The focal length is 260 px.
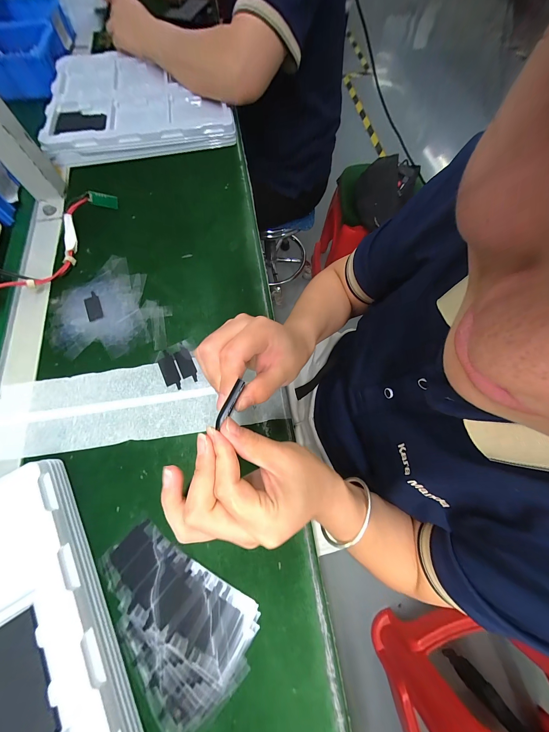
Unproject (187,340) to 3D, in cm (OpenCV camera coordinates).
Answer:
(-11.1, -3.2, 32.9)

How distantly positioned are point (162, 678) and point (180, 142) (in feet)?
2.225

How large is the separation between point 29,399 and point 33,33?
0.701m

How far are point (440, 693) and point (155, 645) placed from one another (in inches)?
28.99

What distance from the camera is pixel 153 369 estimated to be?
0.315 meters

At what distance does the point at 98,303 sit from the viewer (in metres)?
0.345

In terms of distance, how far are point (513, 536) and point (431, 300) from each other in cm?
18.4

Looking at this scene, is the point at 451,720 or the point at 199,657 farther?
the point at 451,720

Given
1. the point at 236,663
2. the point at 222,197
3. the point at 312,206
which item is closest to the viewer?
the point at 236,663

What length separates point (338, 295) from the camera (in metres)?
0.348

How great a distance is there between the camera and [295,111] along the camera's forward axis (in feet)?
1.741

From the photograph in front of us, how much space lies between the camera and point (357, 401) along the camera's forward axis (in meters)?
0.329

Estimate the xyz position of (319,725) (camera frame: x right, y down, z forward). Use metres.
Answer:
(0.036, 0.289, 0.205)

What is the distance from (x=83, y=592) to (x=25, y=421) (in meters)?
0.192

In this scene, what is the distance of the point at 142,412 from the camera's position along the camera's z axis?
0.977 feet

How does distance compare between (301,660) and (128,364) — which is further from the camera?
(128,364)

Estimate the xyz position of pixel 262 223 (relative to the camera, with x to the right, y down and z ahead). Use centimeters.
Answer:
(-3.7, -43.9, 79.1)

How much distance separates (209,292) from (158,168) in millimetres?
291

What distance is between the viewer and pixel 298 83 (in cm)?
48.7

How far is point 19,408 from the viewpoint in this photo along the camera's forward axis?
29.8 centimetres

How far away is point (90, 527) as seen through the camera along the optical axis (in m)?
0.257

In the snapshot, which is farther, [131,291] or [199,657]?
[131,291]

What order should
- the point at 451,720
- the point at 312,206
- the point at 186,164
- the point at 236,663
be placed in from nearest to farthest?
the point at 236,663, the point at 186,164, the point at 451,720, the point at 312,206
